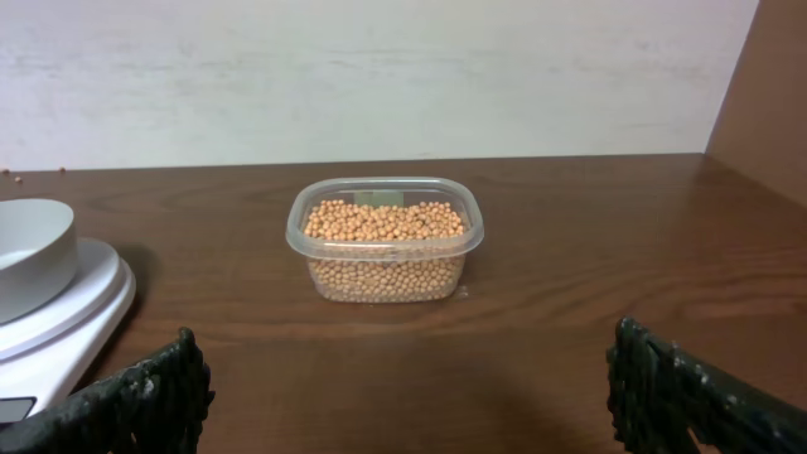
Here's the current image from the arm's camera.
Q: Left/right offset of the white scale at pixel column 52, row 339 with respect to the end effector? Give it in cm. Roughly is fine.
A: left: 25
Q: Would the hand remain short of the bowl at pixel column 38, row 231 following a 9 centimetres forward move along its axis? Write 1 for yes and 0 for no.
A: 1
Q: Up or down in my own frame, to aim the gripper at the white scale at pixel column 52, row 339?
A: down
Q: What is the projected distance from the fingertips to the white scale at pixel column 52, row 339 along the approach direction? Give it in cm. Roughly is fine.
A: 15
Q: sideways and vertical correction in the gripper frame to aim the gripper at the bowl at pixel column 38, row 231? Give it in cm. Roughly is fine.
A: left: 30, down: 7
